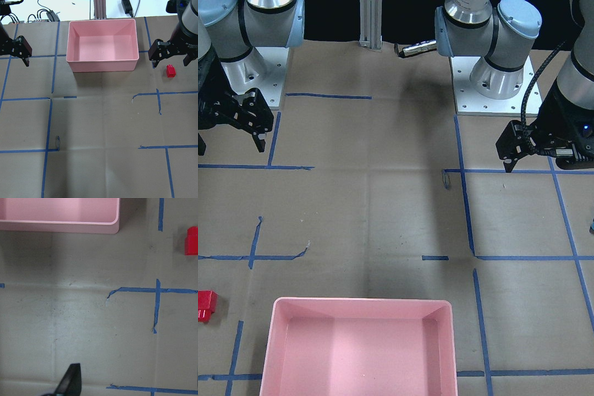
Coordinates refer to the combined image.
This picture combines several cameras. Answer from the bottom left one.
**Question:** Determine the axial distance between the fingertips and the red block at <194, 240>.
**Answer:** Approx. 261 mm

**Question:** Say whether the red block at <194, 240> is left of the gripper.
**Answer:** No

